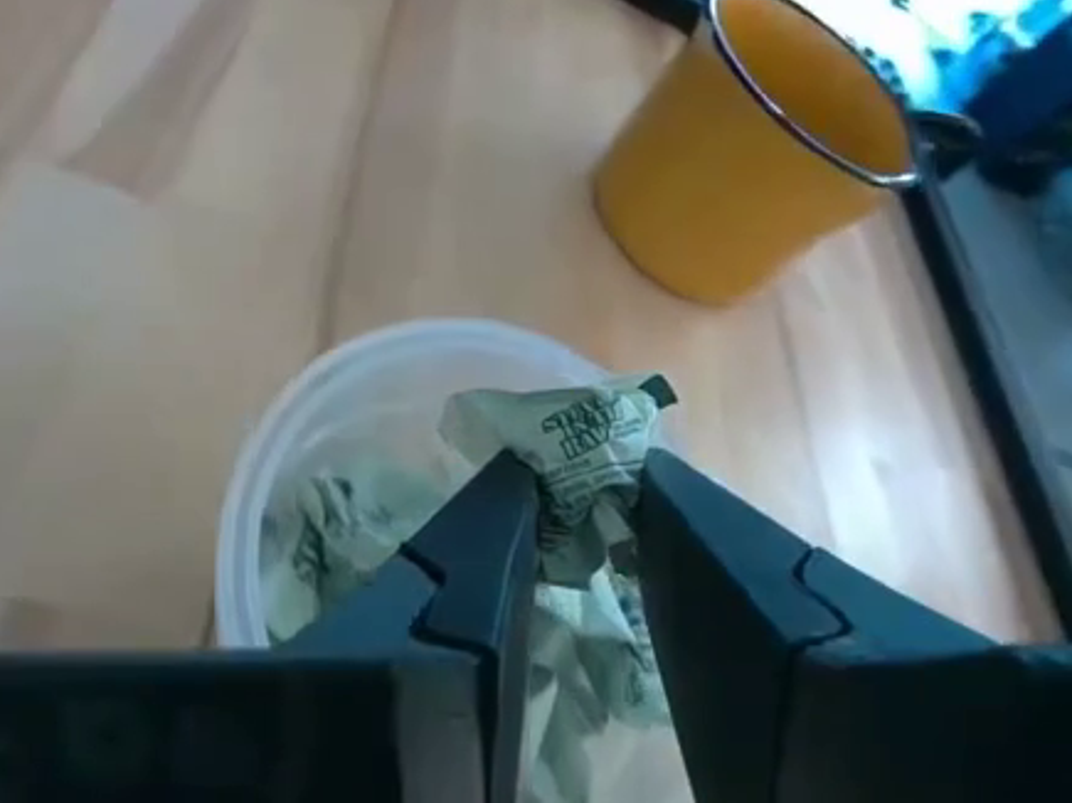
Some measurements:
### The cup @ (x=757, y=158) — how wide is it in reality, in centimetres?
Somewhere near 9.5 centimetres.

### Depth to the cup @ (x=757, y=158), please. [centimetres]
29.6 centimetres from the camera.

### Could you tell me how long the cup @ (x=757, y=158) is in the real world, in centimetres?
I make the cup @ (x=757, y=158) about 13.3 centimetres.

